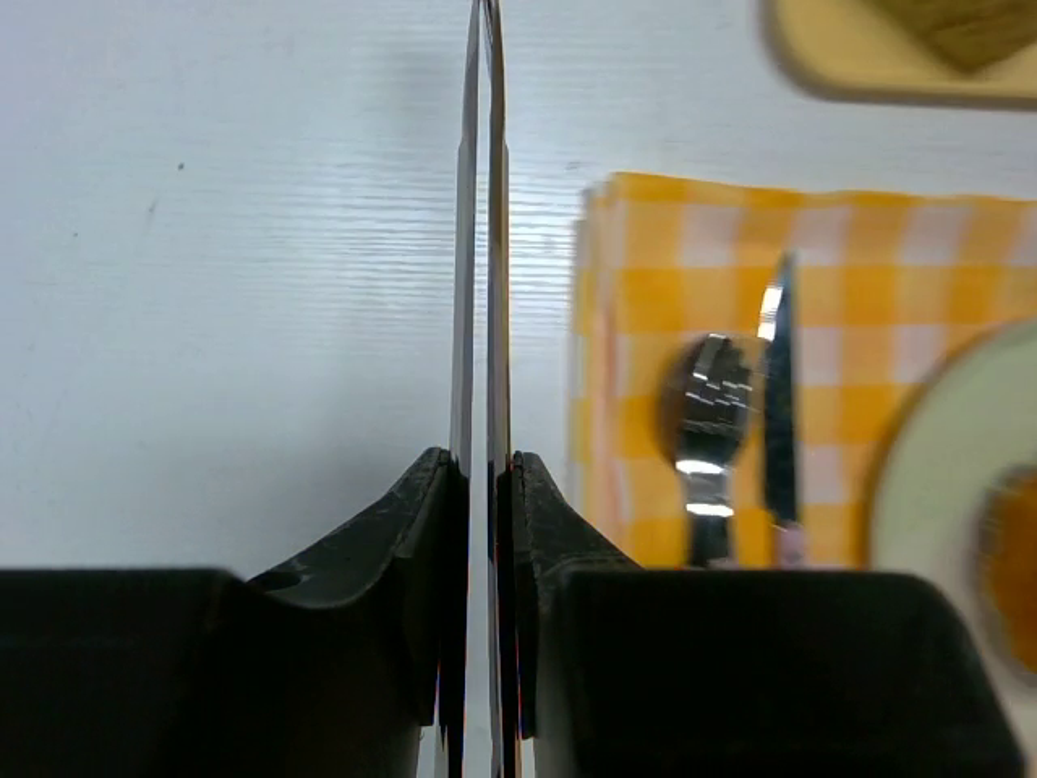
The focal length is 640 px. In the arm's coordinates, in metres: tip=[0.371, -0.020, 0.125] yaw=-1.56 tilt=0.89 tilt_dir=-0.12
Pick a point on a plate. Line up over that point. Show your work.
Plate: pixel (969, 430)
Spot straight below the gripper: (452, 434)
Error right in the picture ≈ 0.230 m
Error up in the picture ≈ 0.001 m
Picture right, in the arm's axes = (cos(yaw), sin(yaw)) = (cos(-1.56), sin(-1.56)) = (0.011, -1.000)
Picture up, in the arm's axes = (-sin(yaw), cos(yaw)) = (1.000, 0.011)
Move = error right * picture right + error up * picture up = 0.230 * (0.011, -1.000) + 0.001 * (1.000, 0.011) = (0.004, -0.230) m
Goal = tip + move = (0.371, -0.020) + (0.004, -0.230) = (0.375, -0.250) m
Length of the move = sqrt(0.004^2 + (-0.230)^2) = 0.230 m
Lined up before moving (within 0.02 m)? 0.230 >= 0.02, so no
